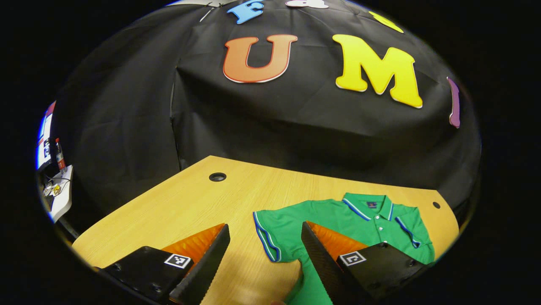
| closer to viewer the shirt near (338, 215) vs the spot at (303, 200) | The shirt near (338, 215) |
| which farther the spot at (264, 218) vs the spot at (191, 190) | The spot at (191, 190) |
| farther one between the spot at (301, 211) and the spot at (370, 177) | The spot at (370, 177) |
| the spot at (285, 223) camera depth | 0.235 meters |
